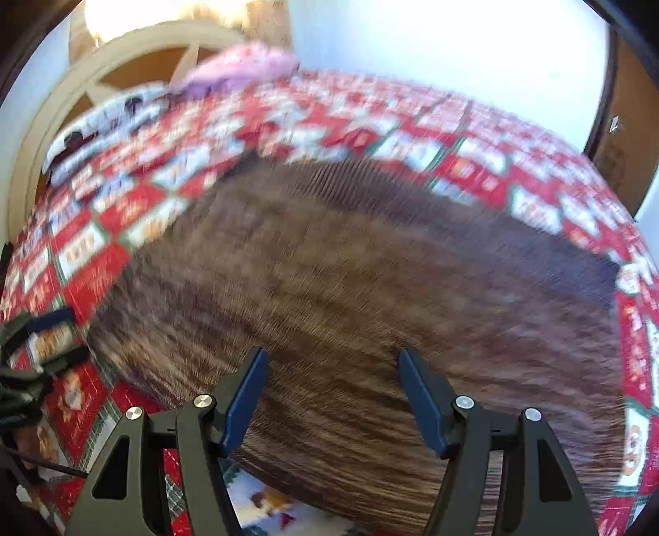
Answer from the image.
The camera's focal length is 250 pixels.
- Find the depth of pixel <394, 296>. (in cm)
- 14.4cm
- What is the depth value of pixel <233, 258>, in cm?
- 16.6cm
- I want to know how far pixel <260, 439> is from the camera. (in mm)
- 102mm
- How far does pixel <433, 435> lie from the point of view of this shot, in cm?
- 6.6cm
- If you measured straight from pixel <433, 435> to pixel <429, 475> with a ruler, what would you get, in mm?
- 51mm
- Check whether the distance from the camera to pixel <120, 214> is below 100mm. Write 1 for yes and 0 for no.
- 0
